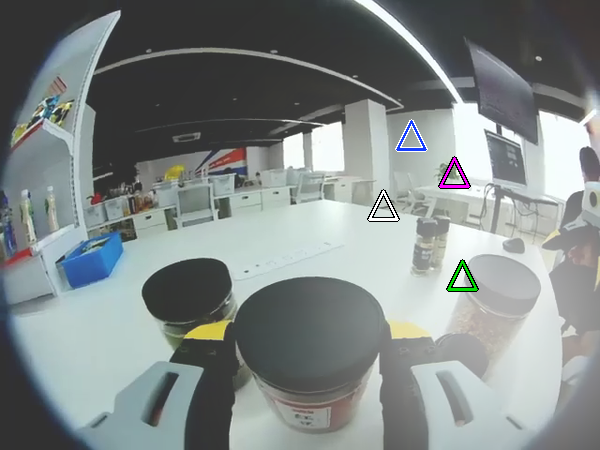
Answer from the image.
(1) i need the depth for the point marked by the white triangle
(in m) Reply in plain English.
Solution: Its depth is about 4.23 meters.
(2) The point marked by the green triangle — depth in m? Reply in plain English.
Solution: The depth is 0.30 meters.
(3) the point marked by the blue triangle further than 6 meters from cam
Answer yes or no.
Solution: no
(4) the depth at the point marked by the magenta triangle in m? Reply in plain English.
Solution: Roughly 2.07 meters from the viewpoint.
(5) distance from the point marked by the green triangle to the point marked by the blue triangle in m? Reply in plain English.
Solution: Roughly 5.06 meters.
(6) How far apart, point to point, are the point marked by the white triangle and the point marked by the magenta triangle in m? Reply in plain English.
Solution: That's roughly 2.19 meters.
